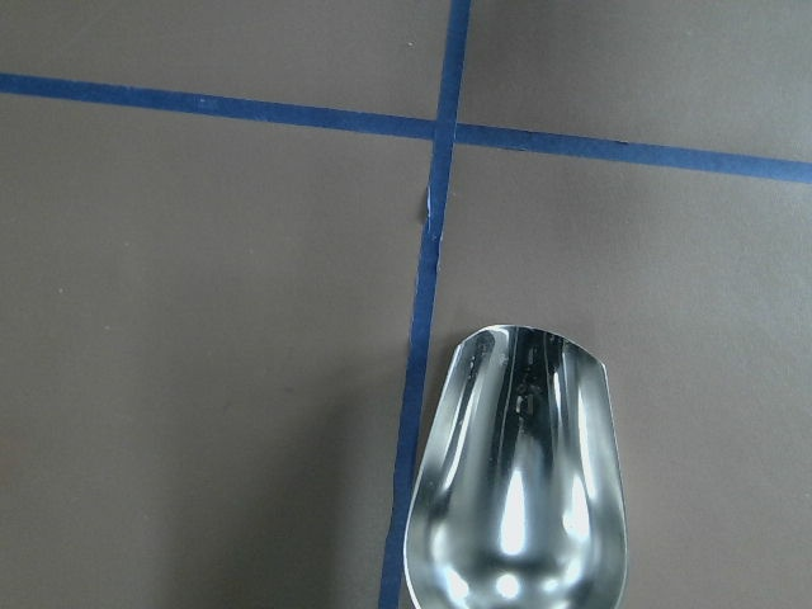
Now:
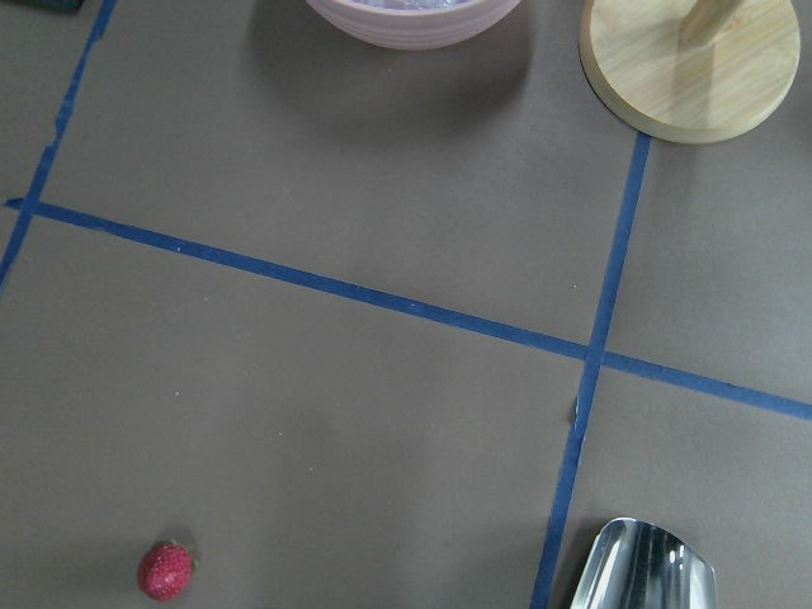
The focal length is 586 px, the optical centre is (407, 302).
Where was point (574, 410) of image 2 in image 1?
[425, 204]
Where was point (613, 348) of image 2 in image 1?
[467, 118]
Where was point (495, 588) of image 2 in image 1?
[353, 431]
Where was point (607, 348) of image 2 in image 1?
[459, 119]
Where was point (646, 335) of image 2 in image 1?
[507, 95]
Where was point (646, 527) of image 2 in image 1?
[523, 332]
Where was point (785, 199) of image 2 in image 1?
out of view
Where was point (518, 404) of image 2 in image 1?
[354, 207]
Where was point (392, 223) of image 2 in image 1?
out of view
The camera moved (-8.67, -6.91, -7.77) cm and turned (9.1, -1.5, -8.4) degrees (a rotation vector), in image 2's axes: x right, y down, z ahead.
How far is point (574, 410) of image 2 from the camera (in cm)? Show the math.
Match in image 1: (425, 204)
Lens distortion: small
Corrected for the turn = (425, 204) rotated by (-9.1, 1.5, 8.4) degrees = (447, 302)
Disparity in x = 447 - 574 = -127 px
Pixels from centre = 447 - 407 = 40 px
Depth = (focal length × move right - pixels from centre × move ahead) / disparity = (586 × (-8.67) - 40 × (-7.77)) / (-127) = (-5080.62 - (-310.8)) / (-127) = -4769.82 / (-127) = 37.6 cm
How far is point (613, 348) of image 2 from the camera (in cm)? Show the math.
Match in image 1: (467, 118)
Lens distortion: small
Corrected for the turn = (467, 118) rotated by (-9.1, 1.5, 8.4) degrees = (499, 227)
Disparity in y = 227 - 348 = -121 px
Pixels from centre = 227 - 302 = -75 px
Depth = (focal length × move down - pixels from centre × move ahead) / disparity = (586 × (-6.91) - (-75) × (-7.77)) / (-121) = (-4049.26 - 582.75) / (-121) = -4632.01 / (-121) = 38.3 cm
